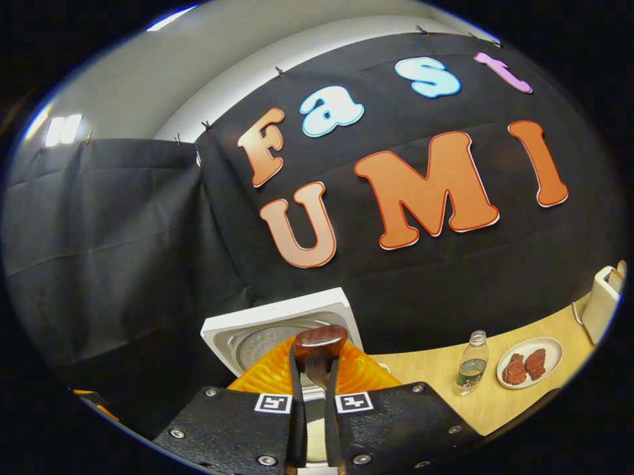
Tell me: the point at x=134, y=275 or the point at x=234, y=194, which is nearer the camera? -> point at x=134, y=275
Measure the straight-line distance from the point at x=154, y=187 to the point at x=282, y=122. (Unit: centimetres) No need to be exact. Leave out the unit. -> 64
Would the point at x=154, y=187 be farther from the viewpoint than the point at x=389, y=198? -> yes
Is the point at x=362, y=276 at less than 150 cm from the camera? -> yes
From the camera, how far is the point at x=282, y=122? (Unit: centimetres) No need to be exact. Leave out the unit. -> 71
